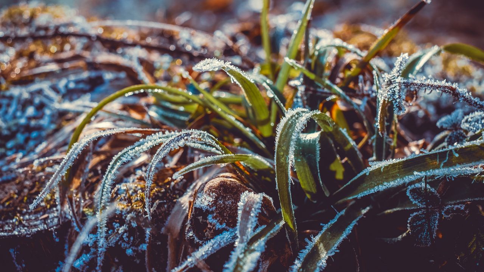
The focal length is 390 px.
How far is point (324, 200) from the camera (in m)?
0.18
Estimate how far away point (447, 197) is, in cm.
16.0
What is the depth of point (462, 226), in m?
0.15
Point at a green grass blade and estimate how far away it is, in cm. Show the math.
Location: (288, 149)
Edge pixels: (293, 247), (320, 112)
Apparent span = √((320 - 293)² + (247 - 112)²) = 138 px
True span ≈ 5.5 cm
Depth = focal length × true span / apparent span = 390 × 5.5 / 138 = 15.5 cm
